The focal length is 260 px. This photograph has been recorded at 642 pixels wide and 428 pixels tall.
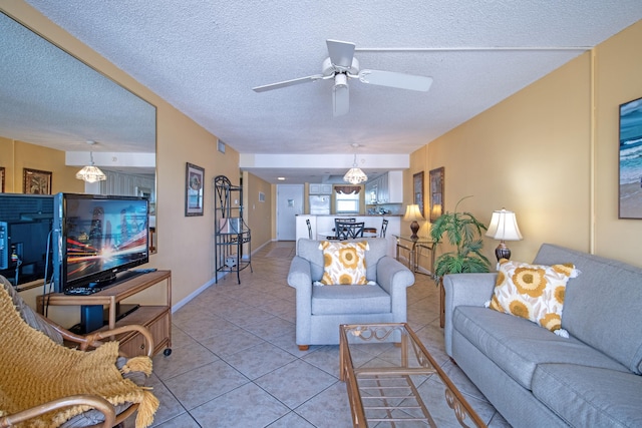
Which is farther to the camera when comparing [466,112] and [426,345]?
[466,112]

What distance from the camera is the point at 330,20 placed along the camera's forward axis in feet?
5.11

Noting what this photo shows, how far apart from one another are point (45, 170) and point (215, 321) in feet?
6.08

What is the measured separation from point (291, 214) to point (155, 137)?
6.65m

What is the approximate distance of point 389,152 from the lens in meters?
5.27

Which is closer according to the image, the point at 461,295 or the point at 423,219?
the point at 461,295

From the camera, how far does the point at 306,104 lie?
2840 mm

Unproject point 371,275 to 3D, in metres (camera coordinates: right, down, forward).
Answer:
(0.51, 0.61, 2.62)

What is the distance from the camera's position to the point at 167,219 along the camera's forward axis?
9.12ft

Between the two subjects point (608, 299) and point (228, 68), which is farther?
point (228, 68)

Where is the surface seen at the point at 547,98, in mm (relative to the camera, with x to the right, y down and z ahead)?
(1910, -974, 2215)

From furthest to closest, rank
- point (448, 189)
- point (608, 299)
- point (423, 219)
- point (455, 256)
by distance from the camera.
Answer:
point (423, 219) > point (448, 189) > point (455, 256) > point (608, 299)

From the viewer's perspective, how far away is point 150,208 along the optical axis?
98.5 inches

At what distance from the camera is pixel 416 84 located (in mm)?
1685

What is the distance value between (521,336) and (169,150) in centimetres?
332

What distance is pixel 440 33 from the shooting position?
66.2 inches

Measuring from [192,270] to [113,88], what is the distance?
2142 millimetres

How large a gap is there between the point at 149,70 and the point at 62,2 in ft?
2.30

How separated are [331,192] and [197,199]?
589cm

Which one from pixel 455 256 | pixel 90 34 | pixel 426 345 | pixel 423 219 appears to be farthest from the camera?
pixel 423 219

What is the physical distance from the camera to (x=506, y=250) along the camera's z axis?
7.84 feet

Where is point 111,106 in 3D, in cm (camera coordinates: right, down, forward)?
(-165, -85, 207)

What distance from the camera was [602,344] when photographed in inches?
52.0
